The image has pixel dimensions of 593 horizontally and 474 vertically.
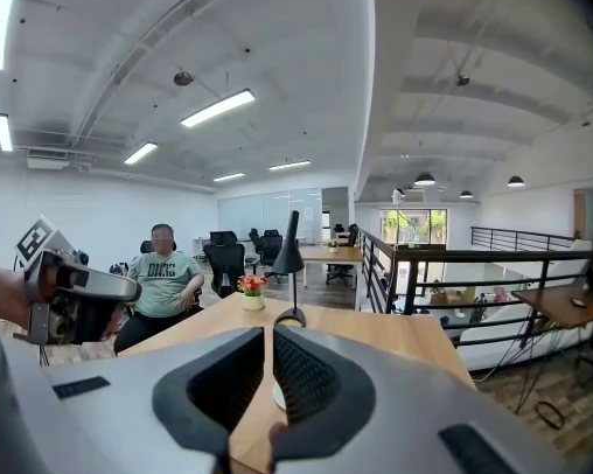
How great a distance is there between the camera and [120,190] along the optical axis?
334.7cm

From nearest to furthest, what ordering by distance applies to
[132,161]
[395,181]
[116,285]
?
[116,285] < [132,161] < [395,181]

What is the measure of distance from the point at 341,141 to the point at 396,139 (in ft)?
4.80

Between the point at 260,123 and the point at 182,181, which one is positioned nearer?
the point at 260,123

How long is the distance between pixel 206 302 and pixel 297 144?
4652 mm

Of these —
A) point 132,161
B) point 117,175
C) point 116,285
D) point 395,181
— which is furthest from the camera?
point 395,181

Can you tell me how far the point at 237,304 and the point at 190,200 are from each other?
6.06m

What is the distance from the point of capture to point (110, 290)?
128 mm

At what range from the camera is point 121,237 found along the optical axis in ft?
10.92

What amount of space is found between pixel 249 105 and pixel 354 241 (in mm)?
3353

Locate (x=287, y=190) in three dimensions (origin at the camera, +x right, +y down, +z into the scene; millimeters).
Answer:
(-275, -1548, 5790)

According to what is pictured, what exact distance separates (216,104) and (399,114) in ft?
11.11

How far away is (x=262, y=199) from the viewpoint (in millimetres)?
5949

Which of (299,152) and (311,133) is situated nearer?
(311,133)

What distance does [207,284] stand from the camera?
3.36 metres

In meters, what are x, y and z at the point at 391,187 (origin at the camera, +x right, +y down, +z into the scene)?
(3.460, -1.783, 6.001)

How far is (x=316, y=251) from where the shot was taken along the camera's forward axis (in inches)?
106.86

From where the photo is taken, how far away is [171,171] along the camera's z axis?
4575 millimetres

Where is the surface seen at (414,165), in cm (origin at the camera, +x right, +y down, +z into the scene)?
(382.2, -227.3, 499.5)

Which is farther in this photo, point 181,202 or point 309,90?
point 181,202

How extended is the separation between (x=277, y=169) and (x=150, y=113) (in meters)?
4.07

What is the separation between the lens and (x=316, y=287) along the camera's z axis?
3.19 meters

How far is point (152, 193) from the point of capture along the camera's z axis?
4.28 meters
